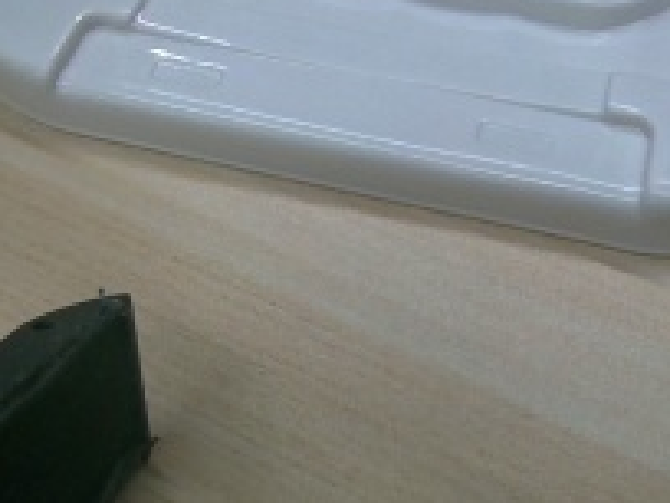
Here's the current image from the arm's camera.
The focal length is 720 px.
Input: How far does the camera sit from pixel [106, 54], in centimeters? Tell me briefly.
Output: Looking through the camera, pixel [106, 54] is about 12.2 centimeters away.
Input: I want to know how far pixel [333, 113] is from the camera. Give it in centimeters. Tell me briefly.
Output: The distance between the lens and pixel [333, 113] is 11.2 centimeters.
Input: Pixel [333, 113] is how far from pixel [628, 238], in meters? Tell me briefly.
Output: The real-world distance between pixel [628, 238] and pixel [333, 113] is approximately 0.049 meters.
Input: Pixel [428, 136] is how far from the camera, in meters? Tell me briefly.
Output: Along the camera's viewing axis, pixel [428, 136] is 0.107 meters out.
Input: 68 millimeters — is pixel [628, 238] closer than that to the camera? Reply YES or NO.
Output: NO
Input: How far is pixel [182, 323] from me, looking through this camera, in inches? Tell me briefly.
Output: From the viewpoint of this photo, pixel [182, 323] is 4.3 inches away.
